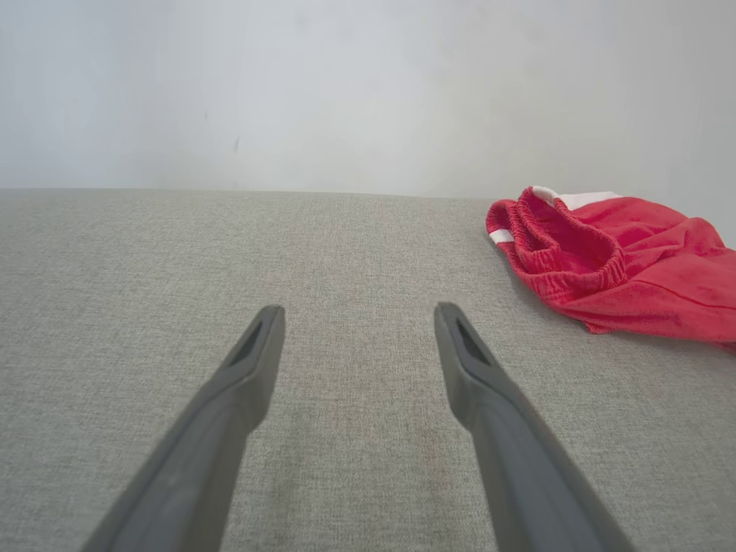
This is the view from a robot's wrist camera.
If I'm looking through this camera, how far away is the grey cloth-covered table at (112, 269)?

The camera sees the grey cloth-covered table at (112, 269) at a depth of 242 millimeters.

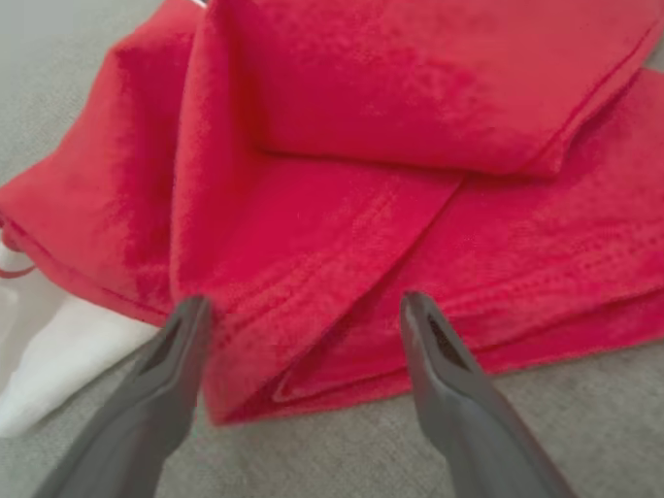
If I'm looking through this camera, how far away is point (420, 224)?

The camera sees point (420, 224) at a depth of 125 millimeters.

